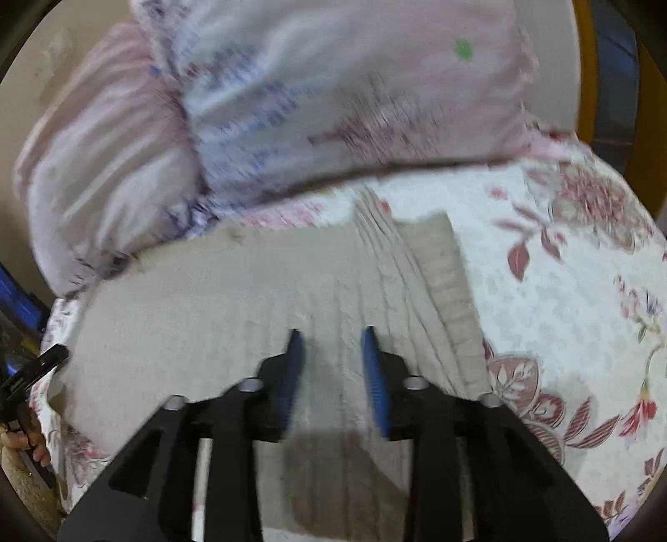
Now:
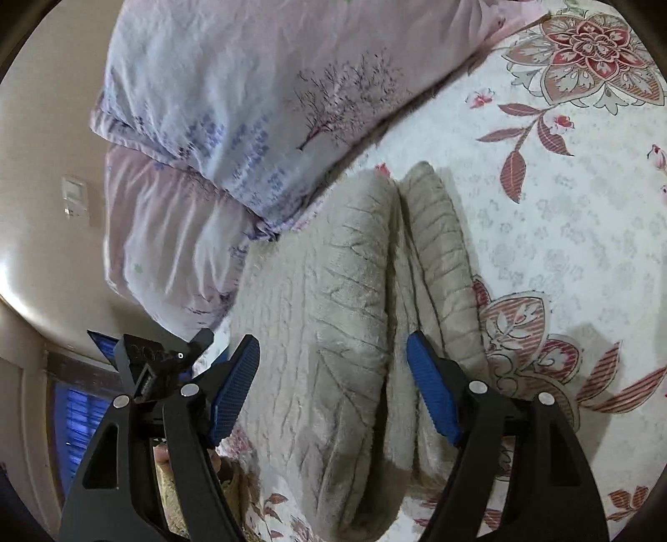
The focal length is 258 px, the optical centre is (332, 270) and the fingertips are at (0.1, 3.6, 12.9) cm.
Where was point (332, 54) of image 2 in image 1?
[414, 83]
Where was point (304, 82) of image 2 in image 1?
[368, 85]
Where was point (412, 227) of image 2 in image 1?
[421, 267]
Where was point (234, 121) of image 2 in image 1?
[276, 73]
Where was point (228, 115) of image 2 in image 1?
[278, 64]
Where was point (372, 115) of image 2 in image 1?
[395, 155]
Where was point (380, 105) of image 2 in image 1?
[409, 151]
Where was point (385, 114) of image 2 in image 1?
[403, 161]
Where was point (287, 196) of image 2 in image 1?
[260, 182]
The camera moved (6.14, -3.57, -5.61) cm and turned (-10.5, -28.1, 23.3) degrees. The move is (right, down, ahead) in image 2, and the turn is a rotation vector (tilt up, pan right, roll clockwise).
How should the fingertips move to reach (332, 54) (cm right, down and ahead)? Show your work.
Match in image 1: (414, 83)
Lens distortion: large, but it has little effect on this depth
With the camera's turn undone = (414, 83) rotated by (10.5, 28.1, -23.3) degrees = (477, -133)
Shift in y = -133 - 54 = -187 px
Pixels from centre = -133 - 270 = -403 px
Depth = (focal length · move down - pixels from centre · move ahead) / shift = (258 · (-3.57) - (-403) · (-5.61)) / (-187) = (-921.06 - 2260.83) / (-187) = -3181.89 / (-187) = 17.0 cm
Right of the camera ≈ 0.0 cm
Down from the camera ≈ -19.3 cm
From the fingertips = (right, down, depth) - fingertips = (0.0, -19.3, 17.0) - (0.1, 3.6, 12.9) = (-0.1, -22.9, 4.1) cm
Is that point where the fingertips would close? no
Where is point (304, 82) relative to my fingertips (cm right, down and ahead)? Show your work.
Match in image 1: (368, 85)
Lens distortion: large, but it has little effect on this depth
With the camera's turn undone = (368, 85) rotated by (10.5, 28.1, -23.3) degrees = (411, -62)
Shift in y = -62 - 82 = -144 px
Pixels from centre = -62 - 270 = -332 px
Depth = (focal length · move down - pixels from centre · move ahead) / shift = (258 · (-3.57) - (-332) · (-5.61)) / (-144) = (-921.06 - 1862.52) / (-144) = -2783.58 / (-144) = 19.3 cm
Right of the camera ≈ -2.7 cm
Down from the camera ≈ -17.6 cm
From the fingertips = (right, down, depth) - fingertips = (-2.7, -17.6, 19.3) - (0.1, 3.6, 12.9) = (-2.8, -21.2, 6.4) cm
Is that point where the fingertips would close? no
